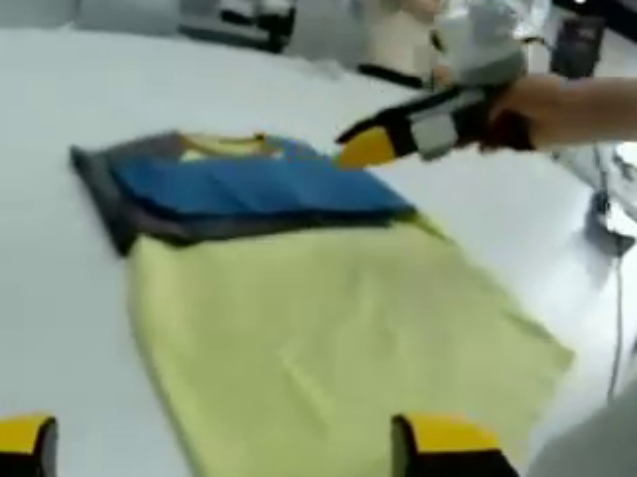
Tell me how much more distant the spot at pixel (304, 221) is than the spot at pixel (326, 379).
by 17.2 cm

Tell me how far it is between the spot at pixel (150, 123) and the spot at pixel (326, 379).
Somewhere around 48.4 cm.

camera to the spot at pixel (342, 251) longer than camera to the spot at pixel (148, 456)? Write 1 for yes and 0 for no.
1

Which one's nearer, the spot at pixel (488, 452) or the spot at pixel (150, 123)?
Closer: the spot at pixel (488, 452)

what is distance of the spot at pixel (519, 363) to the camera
That's 35.6 cm.

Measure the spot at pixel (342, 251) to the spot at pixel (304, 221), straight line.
~5.4 cm

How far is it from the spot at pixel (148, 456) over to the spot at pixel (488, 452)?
I'd say 16.7 cm.

